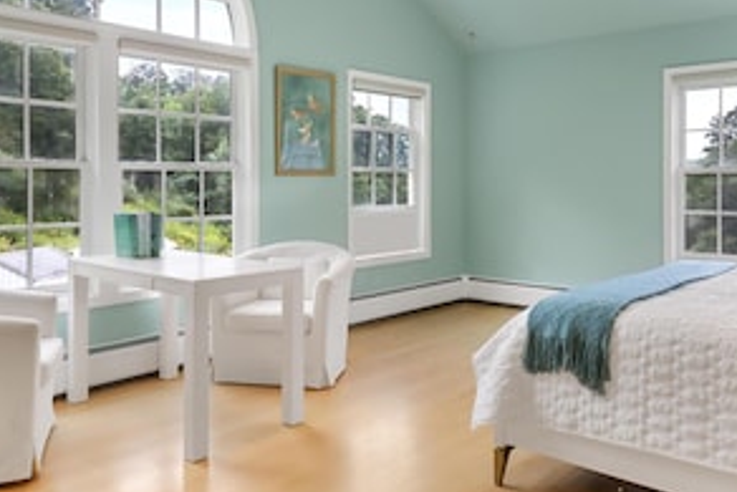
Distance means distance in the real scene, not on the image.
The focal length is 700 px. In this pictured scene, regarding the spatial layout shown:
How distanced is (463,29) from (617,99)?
5.17 feet

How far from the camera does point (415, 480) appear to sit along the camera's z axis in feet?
9.23

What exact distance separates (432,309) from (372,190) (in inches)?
49.4

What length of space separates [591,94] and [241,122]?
9.53 ft

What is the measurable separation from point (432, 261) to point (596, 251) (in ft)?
4.82

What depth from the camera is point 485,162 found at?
21.2ft

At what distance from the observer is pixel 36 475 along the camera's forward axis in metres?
2.96

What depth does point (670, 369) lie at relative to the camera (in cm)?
225

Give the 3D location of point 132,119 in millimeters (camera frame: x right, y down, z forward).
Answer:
(-1373, -761, 4274)

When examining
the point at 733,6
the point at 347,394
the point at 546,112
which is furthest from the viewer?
the point at 546,112

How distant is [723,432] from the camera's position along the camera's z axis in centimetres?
214

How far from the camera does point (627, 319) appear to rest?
2.41 meters

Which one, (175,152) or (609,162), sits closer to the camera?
(175,152)

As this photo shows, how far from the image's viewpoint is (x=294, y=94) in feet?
16.4

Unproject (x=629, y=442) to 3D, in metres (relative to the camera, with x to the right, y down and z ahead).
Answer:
(0.91, 0.67, 2.35)

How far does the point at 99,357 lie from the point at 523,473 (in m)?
2.49

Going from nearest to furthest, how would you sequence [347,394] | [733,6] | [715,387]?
1. [715,387]
2. [347,394]
3. [733,6]

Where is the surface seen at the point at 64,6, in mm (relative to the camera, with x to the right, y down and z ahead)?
(-1646, -1330, 3964)

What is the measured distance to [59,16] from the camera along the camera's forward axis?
12.7 feet

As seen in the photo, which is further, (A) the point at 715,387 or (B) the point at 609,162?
(B) the point at 609,162

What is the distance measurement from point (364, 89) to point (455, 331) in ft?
6.80

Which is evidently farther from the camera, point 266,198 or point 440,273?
point 440,273

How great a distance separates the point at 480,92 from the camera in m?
6.47
